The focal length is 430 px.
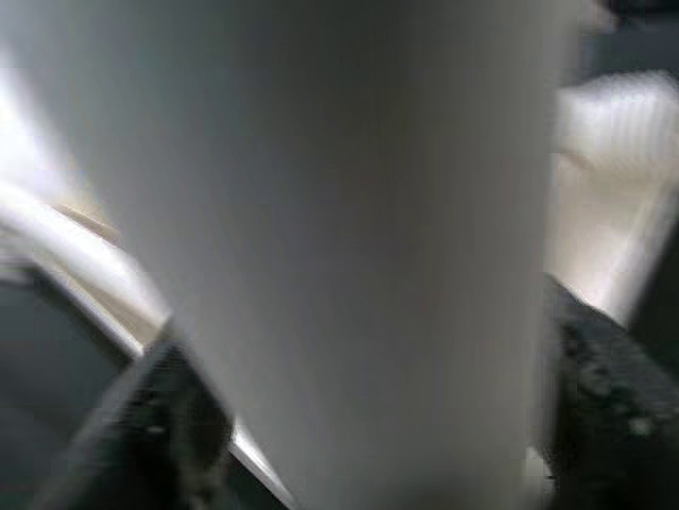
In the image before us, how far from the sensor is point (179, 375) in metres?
0.063

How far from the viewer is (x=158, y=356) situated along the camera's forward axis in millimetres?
65

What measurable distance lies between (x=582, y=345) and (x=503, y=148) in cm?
3.6

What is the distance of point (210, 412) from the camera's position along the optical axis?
0.067 meters

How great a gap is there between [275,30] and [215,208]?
0.062 feet

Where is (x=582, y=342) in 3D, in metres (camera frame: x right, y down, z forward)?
(0.036, 0.013, 0.063)

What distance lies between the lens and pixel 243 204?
4.6 centimetres

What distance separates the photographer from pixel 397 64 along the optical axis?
0.039 metres

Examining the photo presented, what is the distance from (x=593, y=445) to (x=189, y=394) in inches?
2.36

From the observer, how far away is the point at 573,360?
0.209ft

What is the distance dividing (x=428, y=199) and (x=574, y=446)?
0.049 m

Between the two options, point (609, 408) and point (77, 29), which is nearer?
point (77, 29)

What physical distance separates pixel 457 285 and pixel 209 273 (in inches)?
1.15

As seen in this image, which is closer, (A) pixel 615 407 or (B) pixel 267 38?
(B) pixel 267 38

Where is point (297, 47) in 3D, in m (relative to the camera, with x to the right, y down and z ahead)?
(-0.004, -0.018, 0.039)

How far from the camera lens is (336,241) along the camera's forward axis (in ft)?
0.154

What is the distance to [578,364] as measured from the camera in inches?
2.48

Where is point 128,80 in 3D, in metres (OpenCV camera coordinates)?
(-0.020, -0.016, 0.041)

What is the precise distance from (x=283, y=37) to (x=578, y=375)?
61 mm

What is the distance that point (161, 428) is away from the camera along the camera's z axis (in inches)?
2.34
